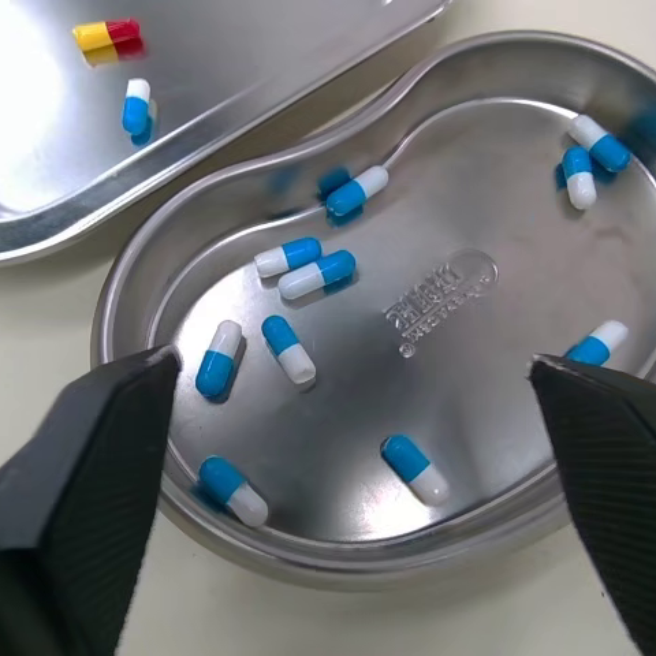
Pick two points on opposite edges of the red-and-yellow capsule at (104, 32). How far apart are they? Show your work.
Actual size ≈ 2.2 cm
Opposite edges: (77, 39), (138, 25)
Apparent size = √((138 − 77)² + (39 − 25)²) = 63 px
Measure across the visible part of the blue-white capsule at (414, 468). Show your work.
Actual size ≈ 2.1 cm
Opposite edges: (387, 438), (443, 500)
Apparent size = √((443 − 387)² + (500 − 438)²) = 84 px
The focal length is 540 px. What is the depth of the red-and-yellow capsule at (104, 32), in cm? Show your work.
Distance from the camera = focal length × actual size ÷ apparent size = 540 × 2.2 ÷ 63 = 18.9 cm
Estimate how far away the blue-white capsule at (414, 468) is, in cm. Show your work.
Distance from the camera = focal length × actual size ÷ apparent size = 540 × 2.1 ÷ 84 = 13.5 cm
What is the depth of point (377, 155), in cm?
16.1
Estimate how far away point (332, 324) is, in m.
0.150
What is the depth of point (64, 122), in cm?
17.9
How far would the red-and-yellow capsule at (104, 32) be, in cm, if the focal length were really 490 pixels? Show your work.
Distance from the camera = focal length × actual size ÷ apparent size = 490 × 2.2 ÷ 63 = 17.1 cm
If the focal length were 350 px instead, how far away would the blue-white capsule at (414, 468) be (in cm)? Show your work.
Distance from the camera = focal length × actual size ÷ apparent size = 350 × 2.1 ÷ 84 = 8.8 cm
